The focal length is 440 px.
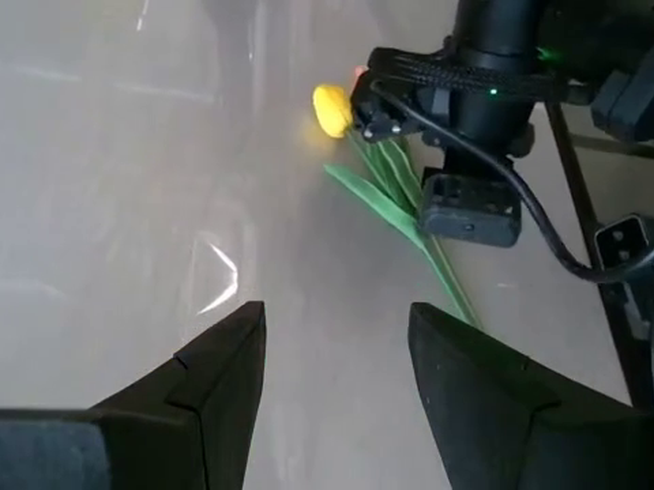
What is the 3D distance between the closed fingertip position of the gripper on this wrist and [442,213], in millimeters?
147

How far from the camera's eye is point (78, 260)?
0.934 feet

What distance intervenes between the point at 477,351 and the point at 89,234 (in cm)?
28.8

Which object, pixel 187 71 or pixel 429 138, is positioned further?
pixel 187 71

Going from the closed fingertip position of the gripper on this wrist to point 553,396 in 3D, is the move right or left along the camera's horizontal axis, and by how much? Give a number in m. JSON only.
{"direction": "right", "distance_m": 0.028}

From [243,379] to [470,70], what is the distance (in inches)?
8.52

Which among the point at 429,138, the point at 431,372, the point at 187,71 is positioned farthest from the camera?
the point at 187,71

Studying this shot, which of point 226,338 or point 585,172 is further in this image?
point 585,172

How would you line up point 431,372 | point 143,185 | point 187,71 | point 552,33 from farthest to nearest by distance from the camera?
point 187,71 → point 143,185 → point 552,33 → point 431,372

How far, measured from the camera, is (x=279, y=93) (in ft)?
1.29

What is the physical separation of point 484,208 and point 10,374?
0.29 meters

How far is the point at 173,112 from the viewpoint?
13.91 inches

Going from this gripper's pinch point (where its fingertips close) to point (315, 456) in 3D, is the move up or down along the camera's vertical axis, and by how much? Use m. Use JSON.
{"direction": "down", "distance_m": 0.114}

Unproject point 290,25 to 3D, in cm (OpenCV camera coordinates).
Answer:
(-3.6, -21.5, 43.1)

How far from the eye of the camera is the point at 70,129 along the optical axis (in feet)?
1.05

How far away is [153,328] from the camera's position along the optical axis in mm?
281

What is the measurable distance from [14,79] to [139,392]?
37.2 cm

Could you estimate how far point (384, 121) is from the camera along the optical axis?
0.27 m

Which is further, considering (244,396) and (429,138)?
(429,138)

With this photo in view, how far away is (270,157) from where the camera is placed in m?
0.36

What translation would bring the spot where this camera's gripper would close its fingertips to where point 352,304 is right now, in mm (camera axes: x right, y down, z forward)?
(14, 24, 219)

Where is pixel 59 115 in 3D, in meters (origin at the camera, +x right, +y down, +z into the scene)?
(-0.204, -0.099, 0.324)

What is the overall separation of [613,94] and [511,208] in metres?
0.07

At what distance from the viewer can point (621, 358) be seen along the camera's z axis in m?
0.37

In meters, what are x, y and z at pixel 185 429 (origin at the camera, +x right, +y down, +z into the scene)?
(-0.017, 0.022, 0.051)

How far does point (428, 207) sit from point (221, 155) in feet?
0.60

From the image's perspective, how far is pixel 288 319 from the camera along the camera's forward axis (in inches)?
12.18
